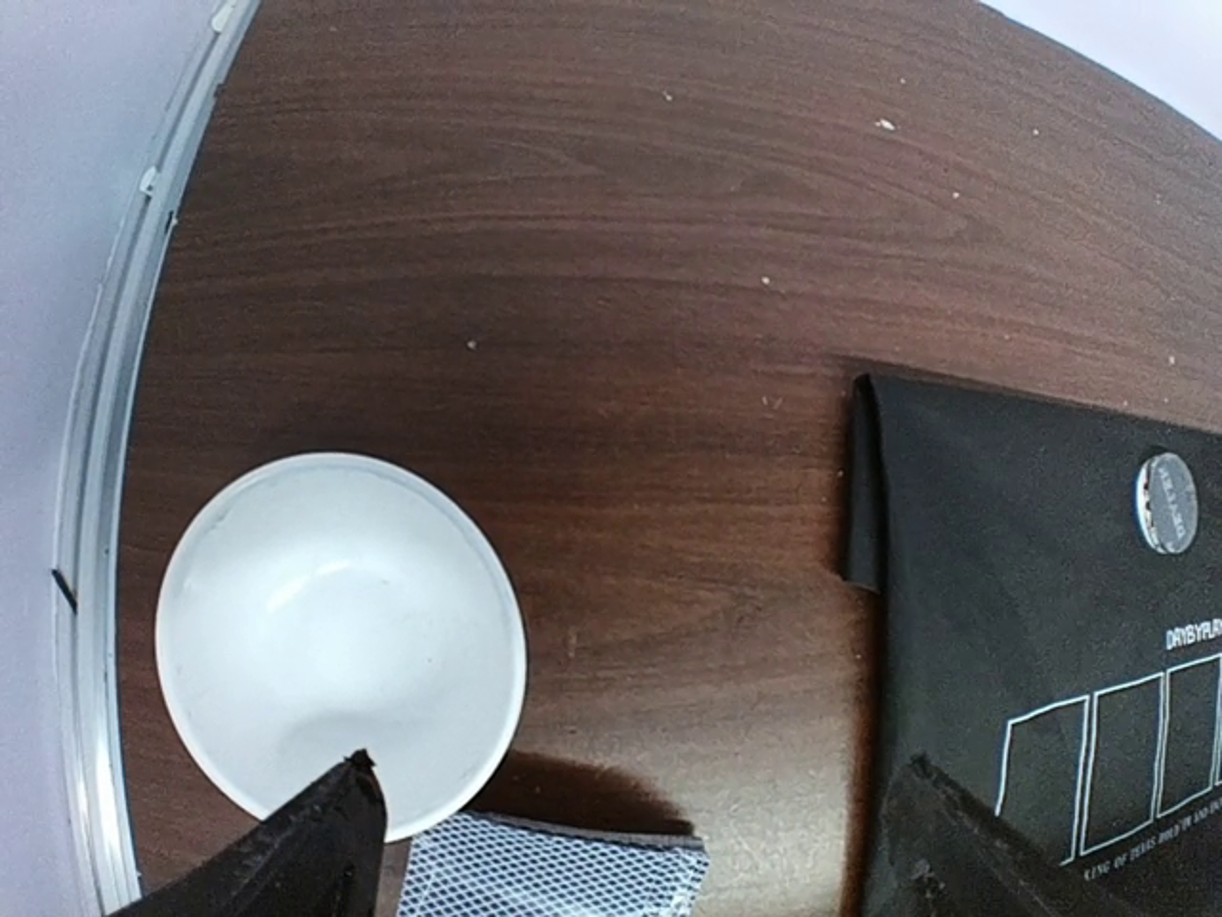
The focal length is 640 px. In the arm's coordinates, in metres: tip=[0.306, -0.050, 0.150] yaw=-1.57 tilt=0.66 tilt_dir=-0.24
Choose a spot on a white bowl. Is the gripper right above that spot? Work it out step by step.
White bowl: pixel (337, 610)
Spot straight below the gripper: (572, 692)
Error right in the picture ≈ -0.085 m
Error up in the picture ≈ 0.028 m
Picture right, in the arm's axes = (cos(yaw), sin(yaw)) = (cos(-1.57), sin(-1.57)) = (0.001, -1.000)
Picture up, in the arm's axes = (-sin(yaw), cos(yaw)) = (1.000, 0.001)
Move = error right · picture right + error up · picture up = -0.085 · (0.001, -1.000) + 0.028 · (1.000, 0.001) = (0.028, 0.085) m
New position = tip + move = (0.306, -0.050) + (0.028, 0.085) = (0.334, 0.035) m
Length of the move = √(0.028² + 0.085²) = 0.089 m
Lined up (within 0.02 m)? 0.089 ≥ 0.02, so no
